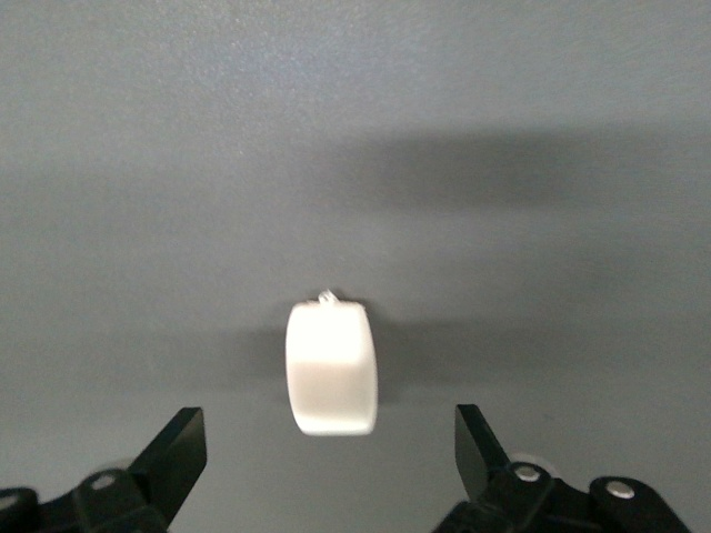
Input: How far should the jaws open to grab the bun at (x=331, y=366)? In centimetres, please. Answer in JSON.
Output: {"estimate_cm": 4.1}
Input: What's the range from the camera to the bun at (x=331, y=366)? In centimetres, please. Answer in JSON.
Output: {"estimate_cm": 19.0}
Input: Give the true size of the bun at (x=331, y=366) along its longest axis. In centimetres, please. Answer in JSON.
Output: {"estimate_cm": 6.7}
